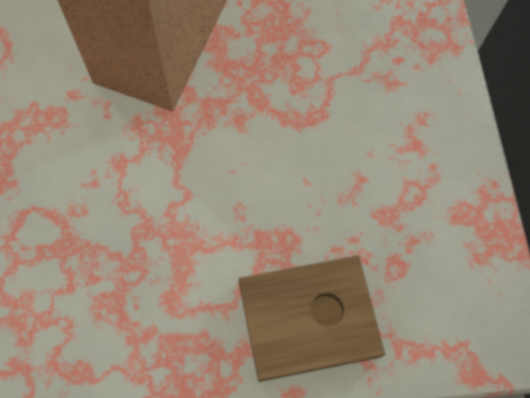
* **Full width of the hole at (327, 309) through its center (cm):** 1.8 cm
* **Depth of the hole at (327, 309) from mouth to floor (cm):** 0.8 cm
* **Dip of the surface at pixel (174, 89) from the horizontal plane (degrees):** 90 degrees
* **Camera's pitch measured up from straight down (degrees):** 21 degrees
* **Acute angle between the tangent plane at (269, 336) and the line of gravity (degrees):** 90 degrees
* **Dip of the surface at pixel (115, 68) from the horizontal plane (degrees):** 90 degrees
